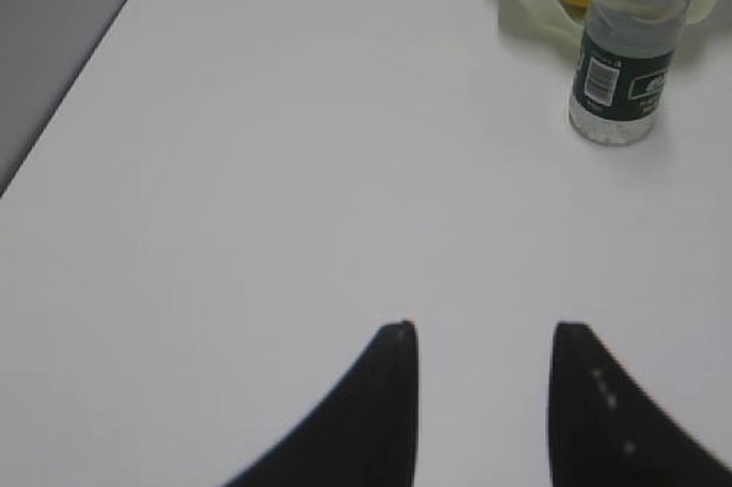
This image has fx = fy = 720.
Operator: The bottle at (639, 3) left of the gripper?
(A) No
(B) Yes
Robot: (A) No
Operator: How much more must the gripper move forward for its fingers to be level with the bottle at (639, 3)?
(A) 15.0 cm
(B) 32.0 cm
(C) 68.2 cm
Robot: (B) 32.0 cm
